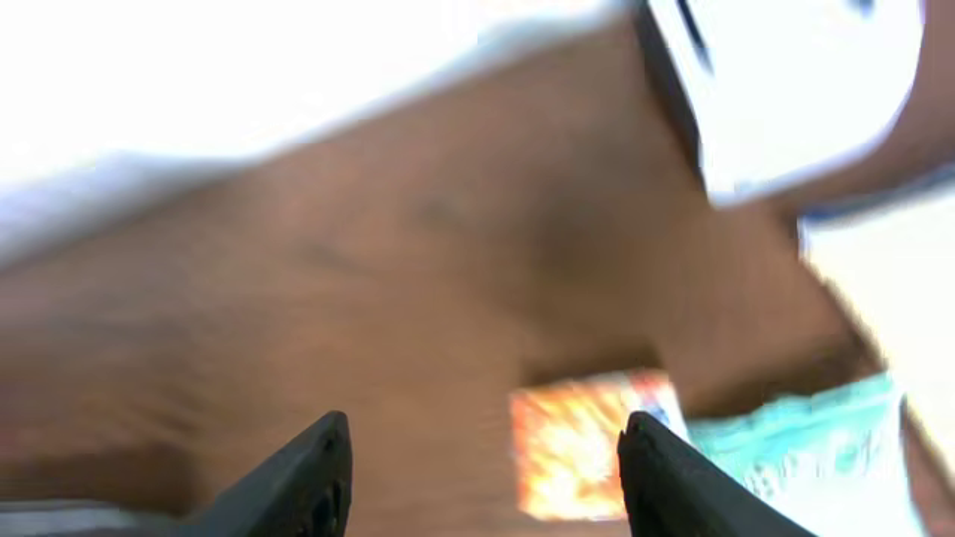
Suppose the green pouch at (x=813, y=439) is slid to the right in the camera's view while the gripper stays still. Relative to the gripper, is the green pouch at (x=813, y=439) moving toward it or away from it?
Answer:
away from it
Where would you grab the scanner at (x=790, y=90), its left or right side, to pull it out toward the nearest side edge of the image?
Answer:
right
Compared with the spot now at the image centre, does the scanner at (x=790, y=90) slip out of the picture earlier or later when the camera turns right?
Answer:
later
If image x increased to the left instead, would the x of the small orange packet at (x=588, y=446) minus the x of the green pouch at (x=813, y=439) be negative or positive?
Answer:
positive
